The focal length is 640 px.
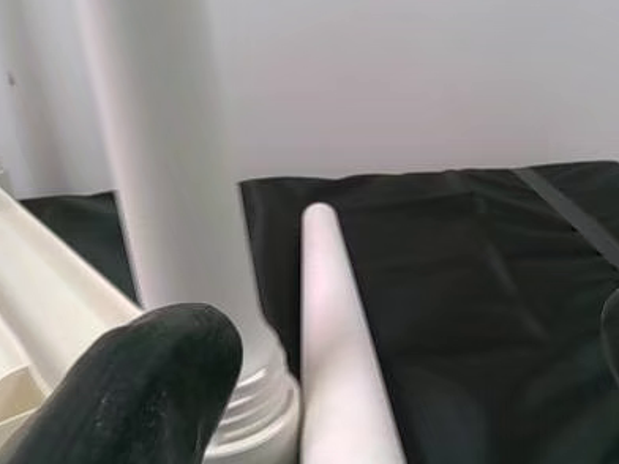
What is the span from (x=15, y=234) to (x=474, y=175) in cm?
38.5

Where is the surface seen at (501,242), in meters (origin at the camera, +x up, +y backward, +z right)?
(-0.007, -0.438, 0.135)

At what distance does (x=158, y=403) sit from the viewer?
0.07m

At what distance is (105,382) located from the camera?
70mm

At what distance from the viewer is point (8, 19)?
61.5 cm

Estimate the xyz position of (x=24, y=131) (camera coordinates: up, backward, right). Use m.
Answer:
(0.095, -0.640, -0.271)

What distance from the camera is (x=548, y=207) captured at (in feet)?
1.64

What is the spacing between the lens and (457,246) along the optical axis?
0.43m

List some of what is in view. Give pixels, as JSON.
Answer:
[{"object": "loose leg", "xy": [346, 406]}]

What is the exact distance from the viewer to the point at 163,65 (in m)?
0.19

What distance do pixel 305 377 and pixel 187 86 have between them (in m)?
0.13

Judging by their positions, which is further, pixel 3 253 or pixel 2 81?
pixel 2 81

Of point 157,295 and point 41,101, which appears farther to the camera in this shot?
point 41,101

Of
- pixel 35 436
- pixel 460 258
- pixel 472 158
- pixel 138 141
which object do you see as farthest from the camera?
pixel 472 158

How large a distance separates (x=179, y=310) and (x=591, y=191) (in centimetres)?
51.1

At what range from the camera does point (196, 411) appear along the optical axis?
83 mm

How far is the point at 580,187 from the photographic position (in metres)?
0.54
